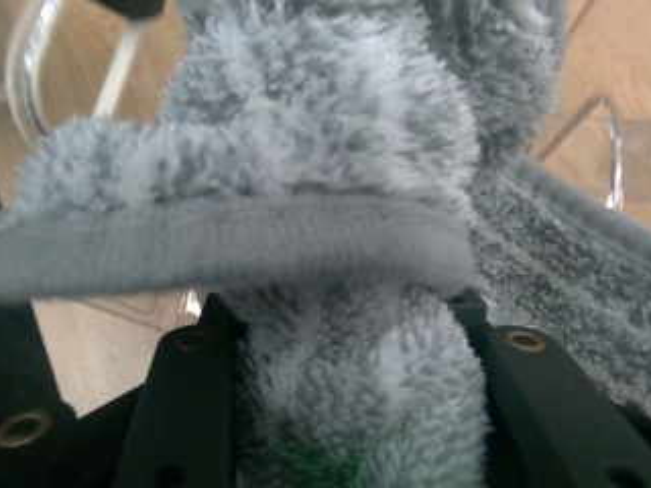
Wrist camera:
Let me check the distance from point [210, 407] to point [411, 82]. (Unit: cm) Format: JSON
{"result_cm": 5.4}
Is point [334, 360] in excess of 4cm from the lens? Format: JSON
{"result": true}
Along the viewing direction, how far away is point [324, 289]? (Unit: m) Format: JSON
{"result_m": 0.064}
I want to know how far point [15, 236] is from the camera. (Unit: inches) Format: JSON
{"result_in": 2.3}
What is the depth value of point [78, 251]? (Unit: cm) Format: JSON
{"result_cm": 5.7}
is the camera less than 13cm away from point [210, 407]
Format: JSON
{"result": true}
